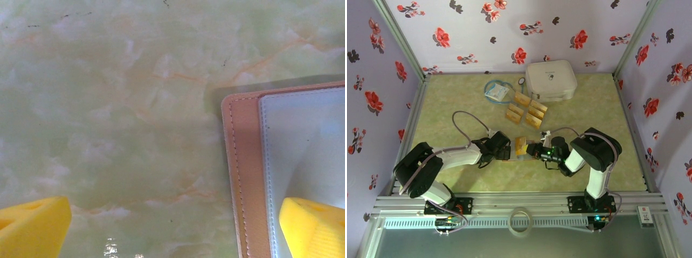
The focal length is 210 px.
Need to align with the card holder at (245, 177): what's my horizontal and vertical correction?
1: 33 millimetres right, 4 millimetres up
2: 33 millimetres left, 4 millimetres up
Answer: 1: 33 millimetres right, 4 millimetres up
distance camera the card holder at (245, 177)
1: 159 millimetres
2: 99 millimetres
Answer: 2: 99 millimetres
